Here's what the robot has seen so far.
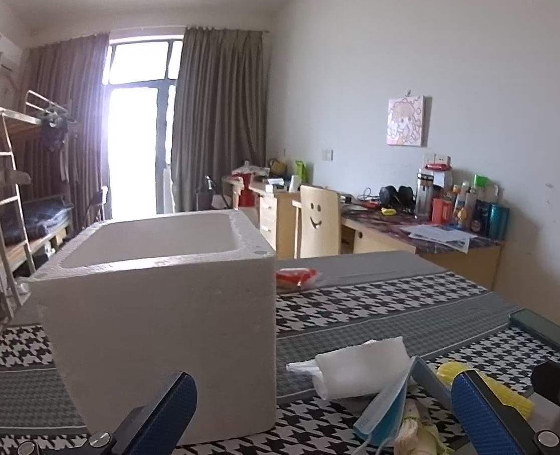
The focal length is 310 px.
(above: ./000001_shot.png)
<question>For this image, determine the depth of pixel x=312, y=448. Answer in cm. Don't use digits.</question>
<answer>Twenty-one centimetres.</answer>
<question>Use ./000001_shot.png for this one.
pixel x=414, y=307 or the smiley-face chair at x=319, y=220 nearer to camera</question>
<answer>Pixel x=414, y=307.</answer>
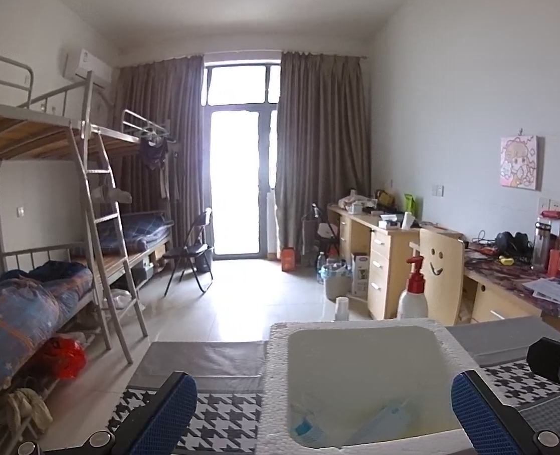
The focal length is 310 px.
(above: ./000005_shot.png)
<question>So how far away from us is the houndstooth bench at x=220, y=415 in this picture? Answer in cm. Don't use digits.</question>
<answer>Thirty-six centimetres.</answer>
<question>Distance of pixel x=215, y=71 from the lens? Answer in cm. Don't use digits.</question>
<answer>Three hundred seventy-three centimetres.</answer>
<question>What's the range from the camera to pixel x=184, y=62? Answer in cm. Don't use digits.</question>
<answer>Three hundred fifty-one centimetres.</answer>
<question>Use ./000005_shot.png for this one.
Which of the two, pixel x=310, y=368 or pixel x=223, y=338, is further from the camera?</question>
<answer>Pixel x=223, y=338.</answer>
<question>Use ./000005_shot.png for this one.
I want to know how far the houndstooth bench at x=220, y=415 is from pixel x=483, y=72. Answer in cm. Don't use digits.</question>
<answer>Two hundred twenty-three centimetres.</answer>
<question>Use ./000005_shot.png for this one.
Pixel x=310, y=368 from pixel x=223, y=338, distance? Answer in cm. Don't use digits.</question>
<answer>One hundred eighty-eight centimetres.</answer>
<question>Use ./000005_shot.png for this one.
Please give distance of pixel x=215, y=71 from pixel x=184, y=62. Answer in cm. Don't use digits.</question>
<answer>Forty-four centimetres.</answer>
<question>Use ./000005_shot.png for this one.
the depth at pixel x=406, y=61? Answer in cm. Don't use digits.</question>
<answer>Two hundred sixty-two centimetres.</answer>
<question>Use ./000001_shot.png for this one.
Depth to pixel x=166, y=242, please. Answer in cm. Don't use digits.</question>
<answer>Thirty-two centimetres.</answer>
